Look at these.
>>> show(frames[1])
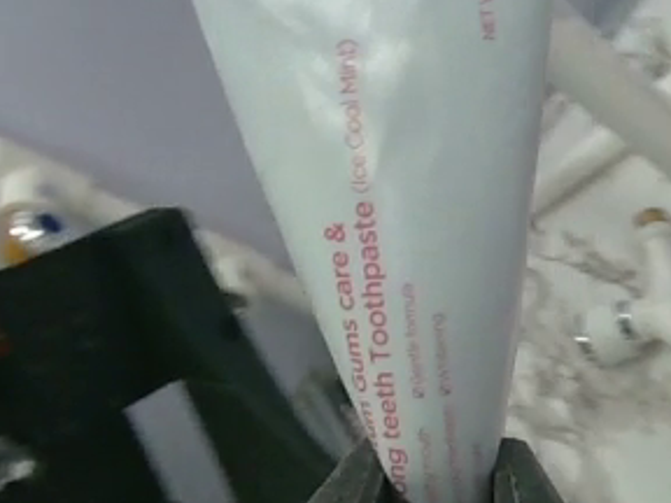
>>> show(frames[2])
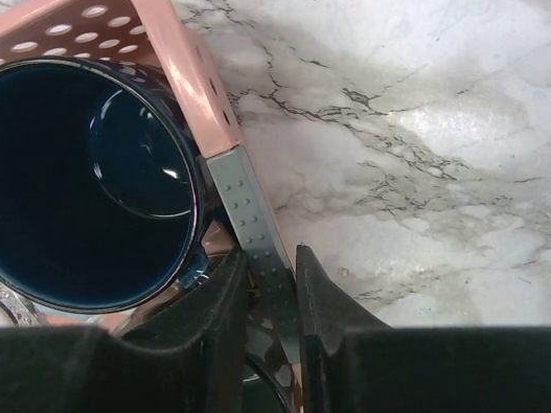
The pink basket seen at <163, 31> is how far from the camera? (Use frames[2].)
Approximately 124 mm

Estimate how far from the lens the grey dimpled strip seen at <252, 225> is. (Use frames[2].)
Approximately 136 mm

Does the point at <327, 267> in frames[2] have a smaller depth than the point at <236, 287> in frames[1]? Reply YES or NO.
YES

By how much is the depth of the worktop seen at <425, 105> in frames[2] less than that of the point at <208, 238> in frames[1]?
515 mm

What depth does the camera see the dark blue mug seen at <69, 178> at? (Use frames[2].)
Approximately 191 mm

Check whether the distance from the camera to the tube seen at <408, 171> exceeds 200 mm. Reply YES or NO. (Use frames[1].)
NO

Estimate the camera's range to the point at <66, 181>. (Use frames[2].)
Approximately 189 mm

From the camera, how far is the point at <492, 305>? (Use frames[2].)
Approximately 217 mm

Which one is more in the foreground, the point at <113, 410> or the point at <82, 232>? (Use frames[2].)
The point at <113, 410>

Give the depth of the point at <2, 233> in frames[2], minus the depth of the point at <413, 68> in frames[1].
40 mm

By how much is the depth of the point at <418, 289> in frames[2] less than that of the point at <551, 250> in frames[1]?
429 mm

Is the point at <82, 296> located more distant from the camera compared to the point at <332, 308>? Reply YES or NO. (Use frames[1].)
YES

